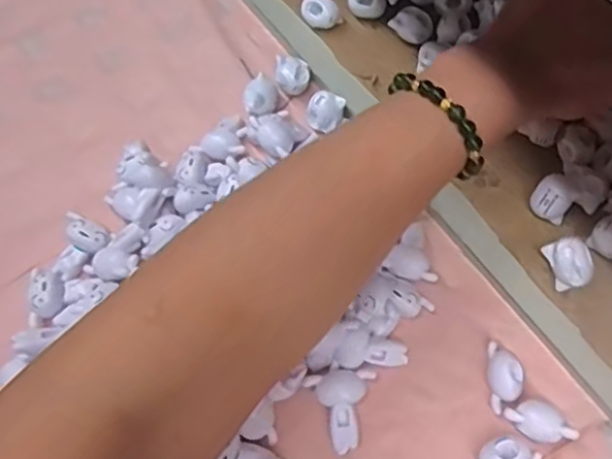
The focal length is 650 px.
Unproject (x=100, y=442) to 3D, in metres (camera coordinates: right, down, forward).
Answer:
(-0.058, 0.062, 0.214)

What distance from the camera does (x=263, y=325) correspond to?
0.814 feet

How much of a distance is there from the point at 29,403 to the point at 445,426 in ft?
0.595

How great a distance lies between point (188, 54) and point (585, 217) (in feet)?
0.954

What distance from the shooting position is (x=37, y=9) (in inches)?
20.24

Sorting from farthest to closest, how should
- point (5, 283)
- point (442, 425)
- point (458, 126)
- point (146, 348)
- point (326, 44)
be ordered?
point (326, 44) → point (5, 283) → point (442, 425) → point (458, 126) → point (146, 348)

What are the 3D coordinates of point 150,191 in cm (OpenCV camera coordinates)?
(-8.0, -2.1, 37.3)

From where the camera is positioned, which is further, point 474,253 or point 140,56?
point 140,56

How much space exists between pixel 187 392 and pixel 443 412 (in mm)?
140

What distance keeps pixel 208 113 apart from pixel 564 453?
30.4 cm

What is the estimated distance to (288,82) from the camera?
41.5 centimetres

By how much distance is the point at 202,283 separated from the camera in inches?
9.39

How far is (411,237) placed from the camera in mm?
354

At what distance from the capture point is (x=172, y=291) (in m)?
0.237

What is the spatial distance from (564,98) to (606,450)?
0.170 meters

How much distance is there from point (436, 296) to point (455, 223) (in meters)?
0.042

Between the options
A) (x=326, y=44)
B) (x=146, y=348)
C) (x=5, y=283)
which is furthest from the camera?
(x=326, y=44)

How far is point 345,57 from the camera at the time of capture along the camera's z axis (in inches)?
16.90

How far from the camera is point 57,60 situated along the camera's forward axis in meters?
0.485

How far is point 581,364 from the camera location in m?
0.312

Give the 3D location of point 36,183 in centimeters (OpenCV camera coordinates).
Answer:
(-15.2, -2.9, 42.0)

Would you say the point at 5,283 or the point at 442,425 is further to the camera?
the point at 5,283

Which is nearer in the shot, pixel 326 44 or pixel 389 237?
pixel 389 237
